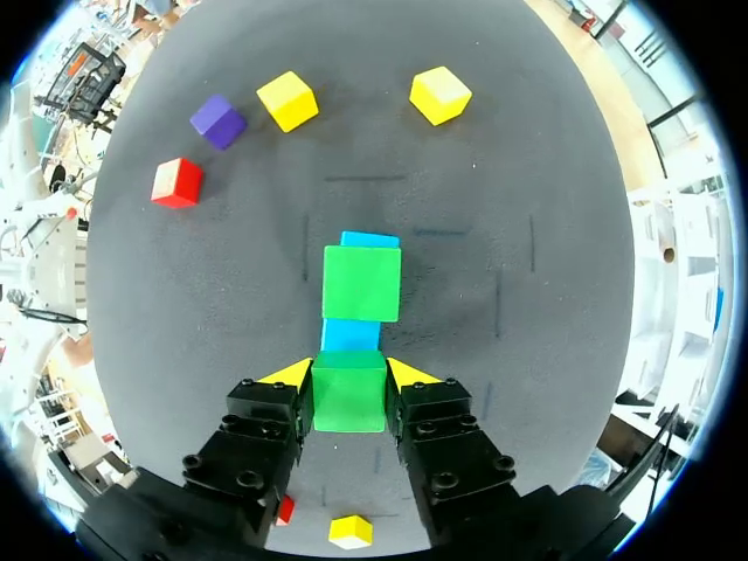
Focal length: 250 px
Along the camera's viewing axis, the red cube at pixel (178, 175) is 13.4 cm out.
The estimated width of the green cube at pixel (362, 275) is 3.0 cm.
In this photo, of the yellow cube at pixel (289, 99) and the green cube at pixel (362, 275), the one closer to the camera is the green cube.
